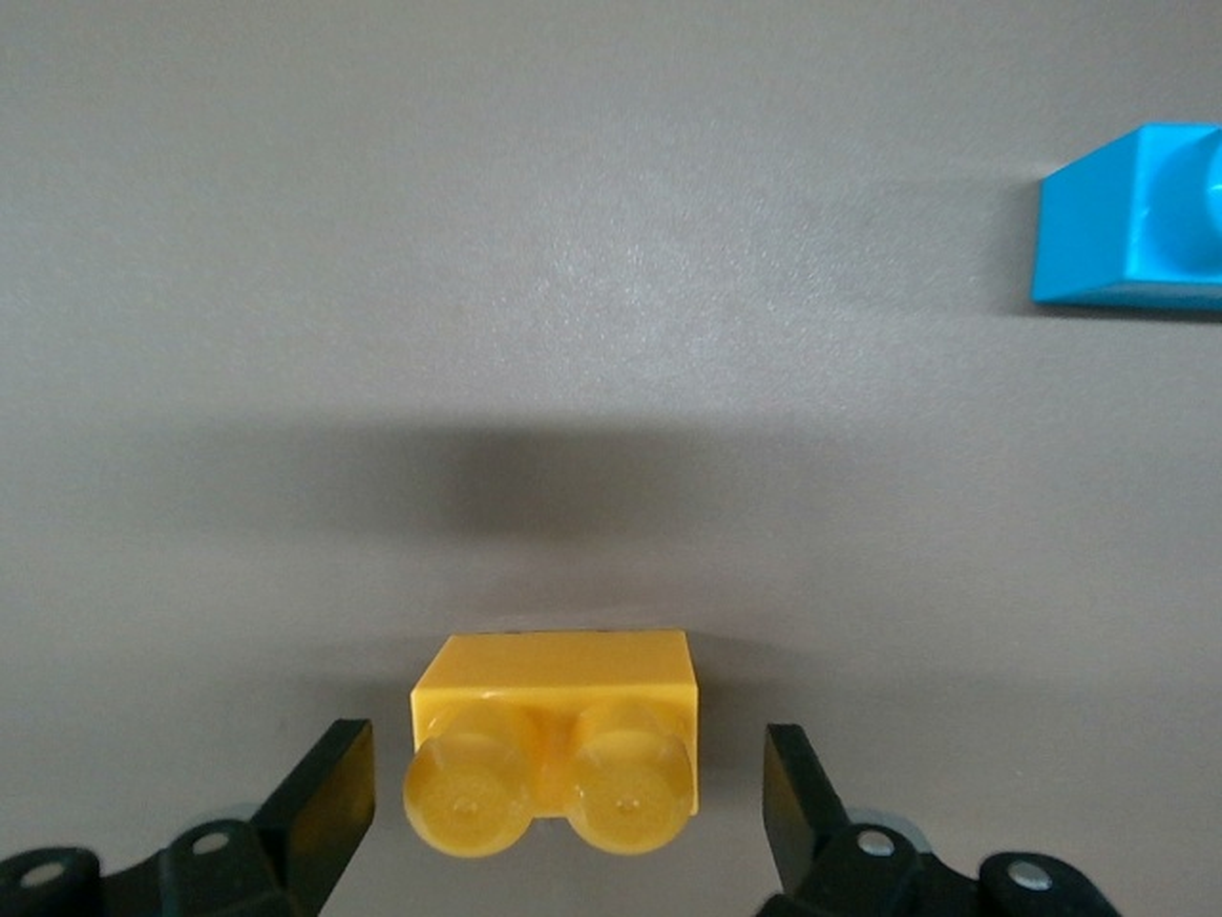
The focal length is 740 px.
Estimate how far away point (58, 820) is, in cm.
19.6
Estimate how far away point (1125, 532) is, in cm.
18.6
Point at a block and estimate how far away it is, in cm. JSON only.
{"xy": [558, 725], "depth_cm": 15.7}
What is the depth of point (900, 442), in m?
0.183
